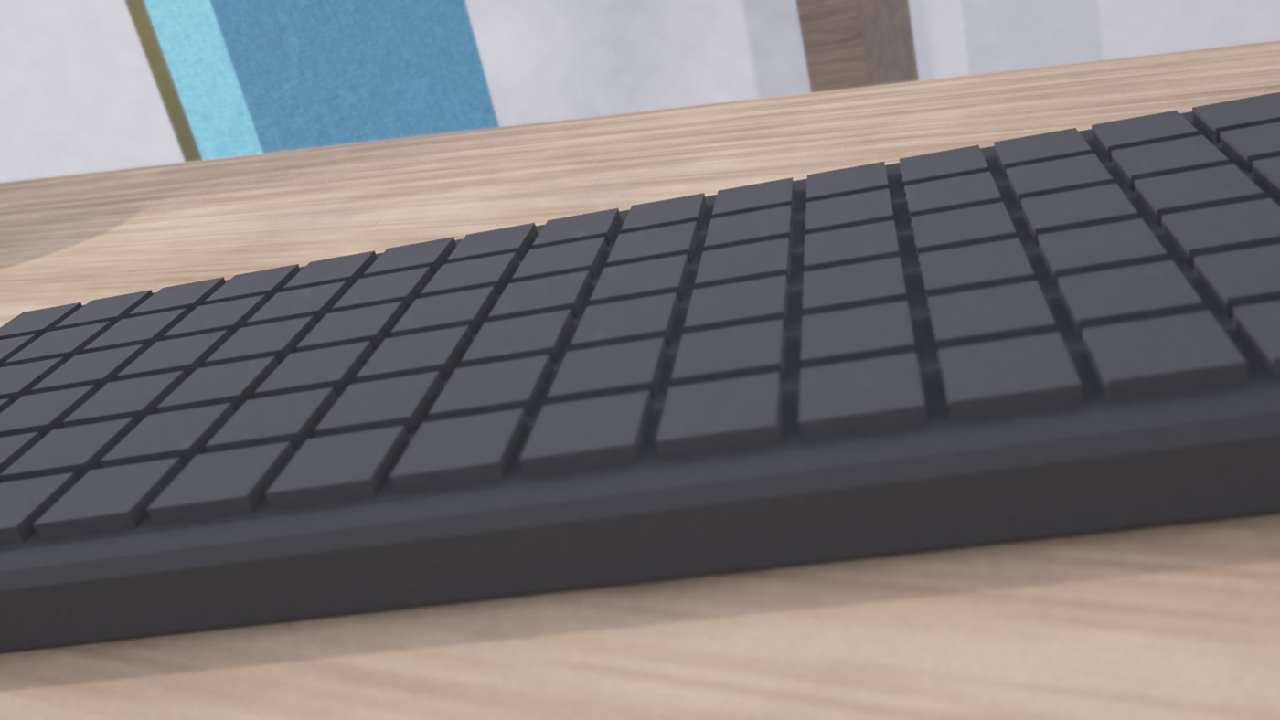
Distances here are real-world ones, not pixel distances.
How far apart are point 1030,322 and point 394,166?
0.310m

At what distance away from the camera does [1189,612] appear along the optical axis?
0.446ft

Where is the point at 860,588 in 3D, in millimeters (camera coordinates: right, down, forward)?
(27, 28, 153)

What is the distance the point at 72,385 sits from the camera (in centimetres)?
24.1

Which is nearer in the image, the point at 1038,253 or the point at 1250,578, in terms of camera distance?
the point at 1250,578

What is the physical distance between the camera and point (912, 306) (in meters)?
0.193

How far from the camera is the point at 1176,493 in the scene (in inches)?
5.77

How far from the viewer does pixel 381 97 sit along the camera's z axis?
5.766 feet

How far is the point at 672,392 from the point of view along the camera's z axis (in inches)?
6.95

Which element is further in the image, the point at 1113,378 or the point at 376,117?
the point at 376,117

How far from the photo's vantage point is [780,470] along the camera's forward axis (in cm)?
15.6

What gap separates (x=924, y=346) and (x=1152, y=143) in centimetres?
8.2

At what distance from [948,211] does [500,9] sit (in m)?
2.844

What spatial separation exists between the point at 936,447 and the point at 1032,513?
0.045 ft

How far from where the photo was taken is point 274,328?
0.244m

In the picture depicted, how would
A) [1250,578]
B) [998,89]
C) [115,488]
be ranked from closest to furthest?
[1250,578] → [115,488] → [998,89]

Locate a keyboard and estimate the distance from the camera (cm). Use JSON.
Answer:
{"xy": [664, 391], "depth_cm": 18.5}

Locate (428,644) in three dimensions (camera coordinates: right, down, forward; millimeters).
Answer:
(-28, 37, 163)
